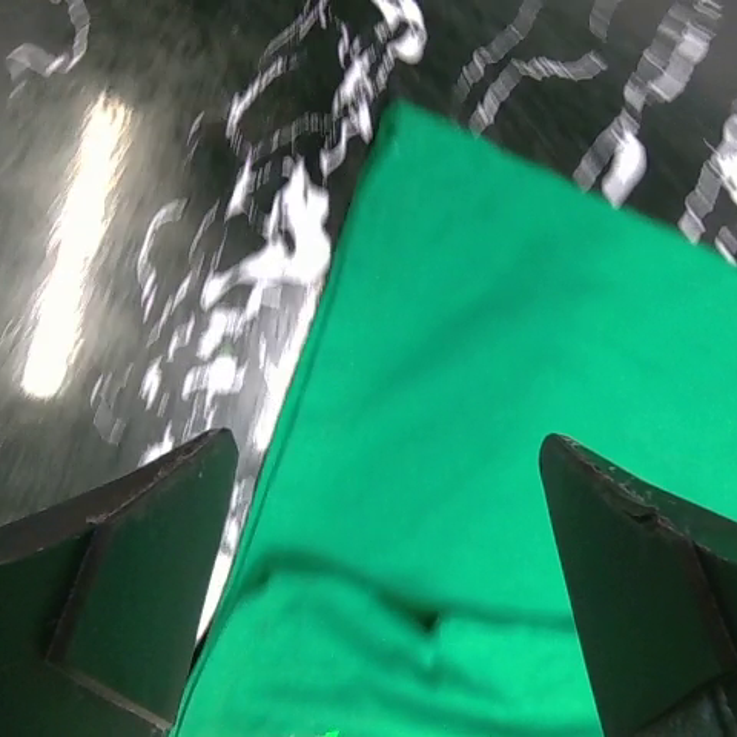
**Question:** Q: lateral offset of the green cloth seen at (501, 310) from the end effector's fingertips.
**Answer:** Close to 4.5 cm right.

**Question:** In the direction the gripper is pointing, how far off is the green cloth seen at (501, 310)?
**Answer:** The green cloth seen at (501, 310): 9.9 cm.

